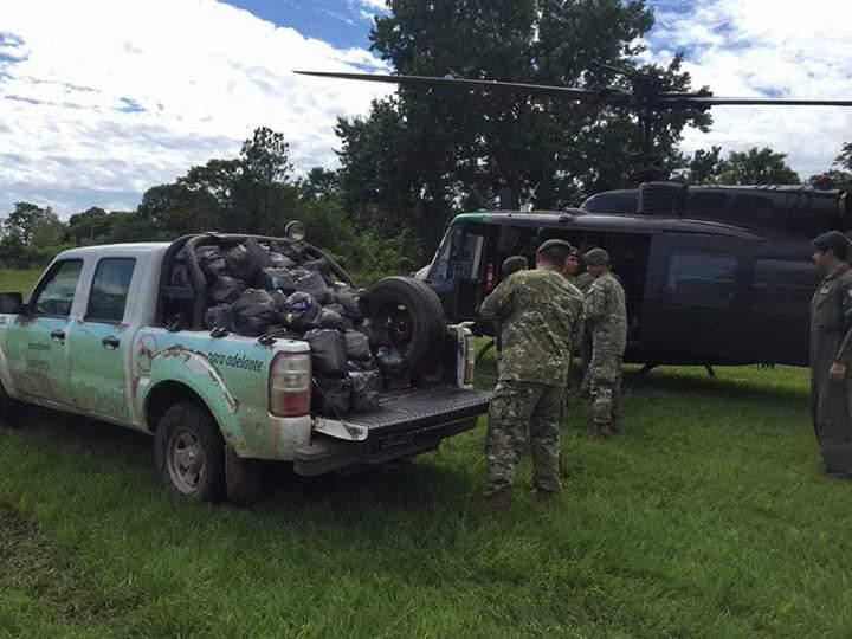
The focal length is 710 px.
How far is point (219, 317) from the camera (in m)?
4.648
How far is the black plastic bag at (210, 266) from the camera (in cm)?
510.2
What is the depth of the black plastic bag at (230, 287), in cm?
489.5
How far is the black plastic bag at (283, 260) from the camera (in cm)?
550.4
